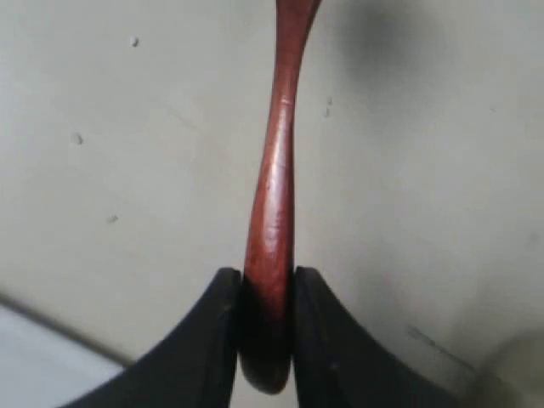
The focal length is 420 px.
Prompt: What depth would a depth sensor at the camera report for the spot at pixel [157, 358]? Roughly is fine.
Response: 7 cm.

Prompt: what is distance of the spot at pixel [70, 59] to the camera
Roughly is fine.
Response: 17 cm.

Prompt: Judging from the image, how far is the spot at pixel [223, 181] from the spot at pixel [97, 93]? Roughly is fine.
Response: 6 cm.

